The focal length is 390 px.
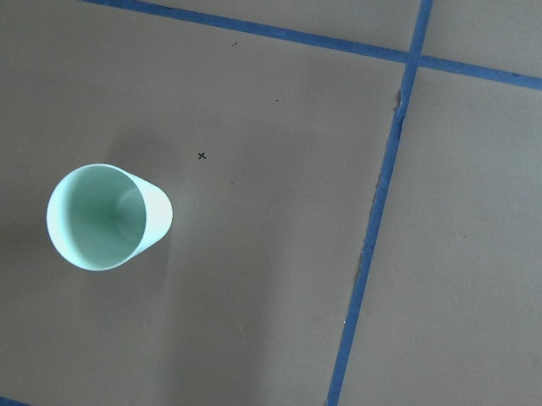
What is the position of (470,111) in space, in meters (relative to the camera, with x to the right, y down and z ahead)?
(0.172, -0.079, 0.340)

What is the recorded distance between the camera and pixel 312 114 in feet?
1.151

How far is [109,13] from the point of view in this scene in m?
0.366

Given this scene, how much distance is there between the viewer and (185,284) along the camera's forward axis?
0.360 m

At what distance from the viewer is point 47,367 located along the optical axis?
1.215 ft

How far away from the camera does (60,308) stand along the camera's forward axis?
0.369 meters

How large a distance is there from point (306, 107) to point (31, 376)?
1.191ft

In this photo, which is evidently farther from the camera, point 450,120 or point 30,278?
point 30,278

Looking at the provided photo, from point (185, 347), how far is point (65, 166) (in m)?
0.203

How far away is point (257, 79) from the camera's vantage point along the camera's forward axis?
35.5 centimetres

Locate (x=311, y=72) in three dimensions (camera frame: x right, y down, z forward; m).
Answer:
(0.035, -0.116, 0.351)

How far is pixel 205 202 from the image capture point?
359mm

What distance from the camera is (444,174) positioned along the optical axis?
1.121ft

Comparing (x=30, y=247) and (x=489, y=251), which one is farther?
(x=30, y=247)

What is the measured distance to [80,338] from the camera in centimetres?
36.8

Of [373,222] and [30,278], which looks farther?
[30,278]

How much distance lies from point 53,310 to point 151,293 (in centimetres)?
9.7

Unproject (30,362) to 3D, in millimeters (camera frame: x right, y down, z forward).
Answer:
(-230, 154, 372)

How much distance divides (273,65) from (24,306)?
1.069 ft

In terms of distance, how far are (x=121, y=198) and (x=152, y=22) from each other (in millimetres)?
166

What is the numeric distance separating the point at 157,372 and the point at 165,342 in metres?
0.029
